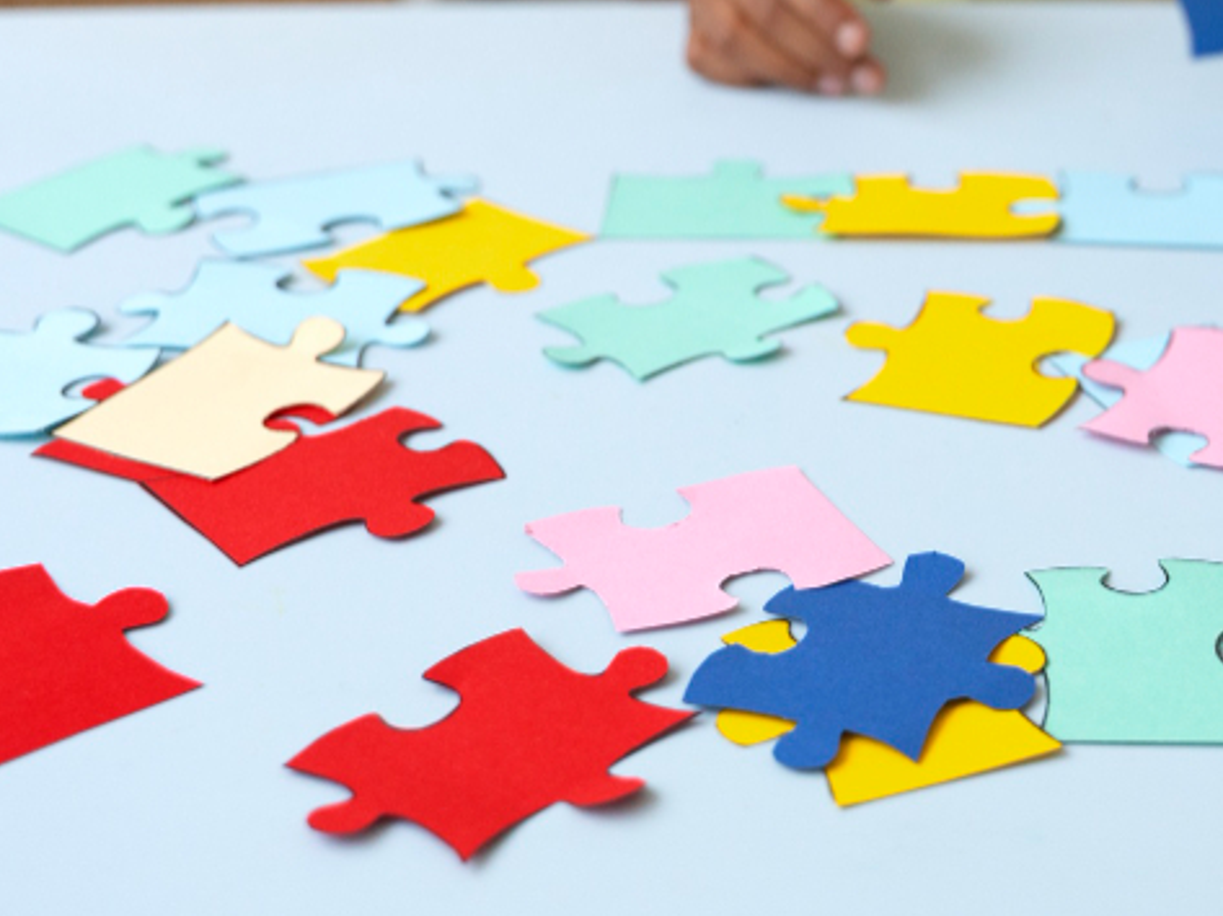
End to end, the puzzle piece near (308, 482) spans about 11.5cm.
In the real world, the longest dimension of the pink puzzle piece near (701, 549) is about 8.3cm.
From the lens, the puzzle piece near (308, 482) is about 78.9cm away.
The vector from the pink puzzle piece near (701, 549) to the scattered puzzle piece near (495, 746) has a length of 8.8cm.
